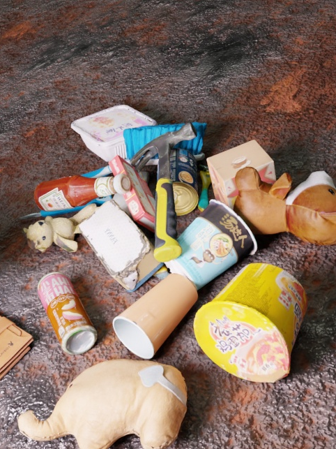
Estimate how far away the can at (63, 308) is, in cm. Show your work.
Edges: (46, 274), (85, 352)
Physical size ≈ 13.8 cm
Apparent size = √((85 - 46)² + (352 - 274)²) = 87 px
Focal length ≈ 640 px
Distance from the camera = focal length × physical size / apparent size = 640 × 13.8 / 87 = 101.5 cm
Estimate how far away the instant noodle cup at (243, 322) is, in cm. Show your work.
Edges: (251, 263), (252, 381)
Physical size ≈ 16.1 cm
Apparent size = √((252 - 251)² + (381 - 263)²) = 118 px
Distance from the camera = focal length × physical size / apparent size = 640 × 16.1 / 118 = 87.3 cm
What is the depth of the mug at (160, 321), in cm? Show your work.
Edges: (182, 275), (125, 347)
Physical size ≈ 13.7 cm
Apparent size = √((182 - 125)² + (347 - 275)²) = 92 px
Distance from the camera = focal length × physical size / apparent size = 640 × 13.7 / 92 = 95.3 cm
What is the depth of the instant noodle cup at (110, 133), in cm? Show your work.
Edges: (130, 106), (92, 152)
Physical size ≈ 12.4 cm
Apparent size = √((130 - 92)² + (152 - 106)²) = 60 px
Distance from the camera = focal length × physical size / apparent size = 640 × 12.4 / 60 = 132.3 cm
